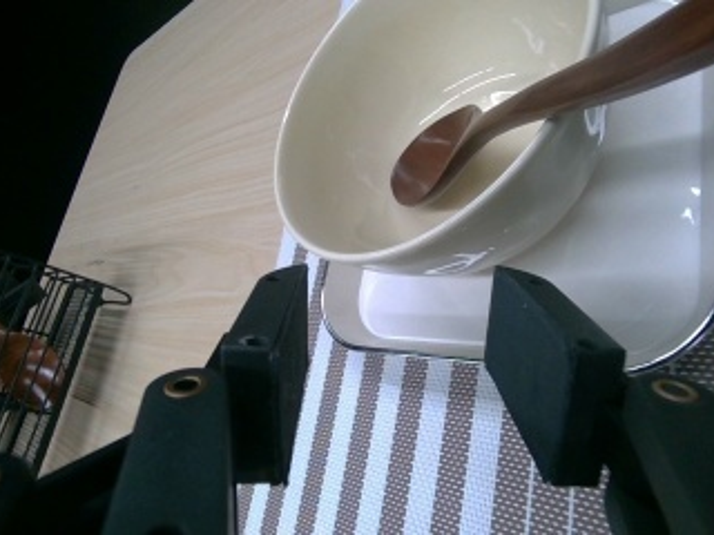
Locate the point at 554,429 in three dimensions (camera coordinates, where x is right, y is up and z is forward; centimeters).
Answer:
(3.0, -2.5, 7.5)

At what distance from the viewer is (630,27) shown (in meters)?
0.182

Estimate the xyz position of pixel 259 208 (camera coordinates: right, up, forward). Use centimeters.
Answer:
(-6.4, 3.9, 32.1)

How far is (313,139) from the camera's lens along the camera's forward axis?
0.198 m

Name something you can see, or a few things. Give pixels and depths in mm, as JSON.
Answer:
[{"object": "small white tray", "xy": [659, 302], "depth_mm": 146}]

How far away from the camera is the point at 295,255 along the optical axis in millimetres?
278

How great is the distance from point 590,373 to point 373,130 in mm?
160

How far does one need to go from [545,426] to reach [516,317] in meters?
0.020

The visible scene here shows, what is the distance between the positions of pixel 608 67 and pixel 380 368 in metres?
0.152

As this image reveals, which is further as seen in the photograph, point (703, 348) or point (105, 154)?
point (105, 154)

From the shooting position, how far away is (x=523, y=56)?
0.180 m

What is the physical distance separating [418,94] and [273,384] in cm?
16.6

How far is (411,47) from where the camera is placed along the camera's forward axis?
0.197 m

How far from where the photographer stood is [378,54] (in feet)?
0.650

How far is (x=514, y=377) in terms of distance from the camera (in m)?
0.090

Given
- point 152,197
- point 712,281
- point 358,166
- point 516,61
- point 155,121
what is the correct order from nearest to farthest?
point 712,281 → point 516,61 → point 358,166 → point 152,197 → point 155,121

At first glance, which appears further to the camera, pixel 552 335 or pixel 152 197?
pixel 152 197

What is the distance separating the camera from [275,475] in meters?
0.078
